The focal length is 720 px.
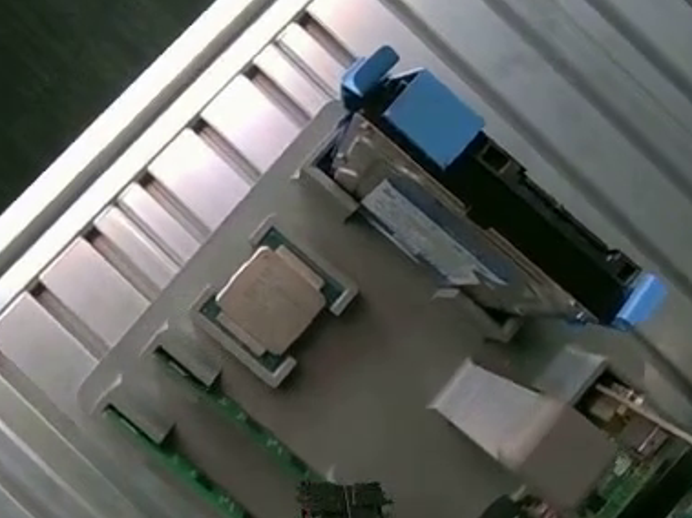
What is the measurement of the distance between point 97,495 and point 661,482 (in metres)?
0.29

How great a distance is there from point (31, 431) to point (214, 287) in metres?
0.12

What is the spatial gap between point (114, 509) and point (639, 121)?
34.5 centimetres

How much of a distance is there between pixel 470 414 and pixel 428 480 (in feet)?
0.22

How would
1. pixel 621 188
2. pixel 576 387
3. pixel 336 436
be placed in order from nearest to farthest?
pixel 576 387 < pixel 336 436 < pixel 621 188

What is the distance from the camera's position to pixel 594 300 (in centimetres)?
22.8

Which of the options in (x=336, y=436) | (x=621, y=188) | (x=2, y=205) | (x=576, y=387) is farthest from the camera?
(x=2, y=205)

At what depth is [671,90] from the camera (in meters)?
0.40

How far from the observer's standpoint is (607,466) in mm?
239

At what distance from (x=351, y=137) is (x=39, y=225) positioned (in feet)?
0.65

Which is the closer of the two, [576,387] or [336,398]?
[576,387]

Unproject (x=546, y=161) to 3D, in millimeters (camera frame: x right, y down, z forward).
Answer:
(107, -52, 389)

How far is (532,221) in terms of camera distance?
0.748ft

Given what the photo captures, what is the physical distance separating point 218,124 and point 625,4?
0.23 metres

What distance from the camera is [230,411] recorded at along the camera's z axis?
347 mm

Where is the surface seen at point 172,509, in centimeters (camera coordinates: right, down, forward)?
(-8.8, 12.8, 36.4)

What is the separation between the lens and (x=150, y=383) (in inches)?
14.25

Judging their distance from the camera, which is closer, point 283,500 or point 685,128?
point 283,500

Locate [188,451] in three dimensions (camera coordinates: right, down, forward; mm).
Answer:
(-80, 97, 362)

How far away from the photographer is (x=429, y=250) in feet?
1.04

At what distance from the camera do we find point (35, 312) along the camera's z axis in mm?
364

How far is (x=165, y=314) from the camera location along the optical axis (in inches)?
14.28
